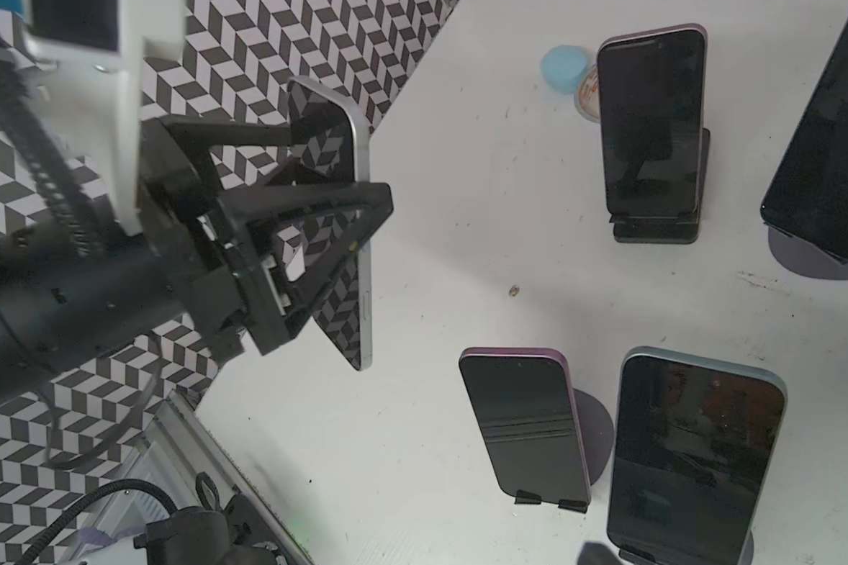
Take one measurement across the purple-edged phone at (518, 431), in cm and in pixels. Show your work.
Actual size ≈ 6.7 cm
Edges: (483, 438), (578, 420)
Size in pixels = sqrt((578 - 483)^2 + (438 - 420)^2) = 97 px
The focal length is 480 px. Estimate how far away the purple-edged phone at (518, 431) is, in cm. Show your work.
Distance from the camera = focal length * actual size / size in pixels = 480 * 6.7 / 97 = 33.2 cm
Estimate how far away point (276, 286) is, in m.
0.217
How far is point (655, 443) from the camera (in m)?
0.259
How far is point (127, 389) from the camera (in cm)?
64.4
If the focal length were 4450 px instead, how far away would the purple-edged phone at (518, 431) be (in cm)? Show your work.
Distance from the camera = focal length * actual size / size in pixels = 4450 * 6.7 / 97 = 307.4 cm
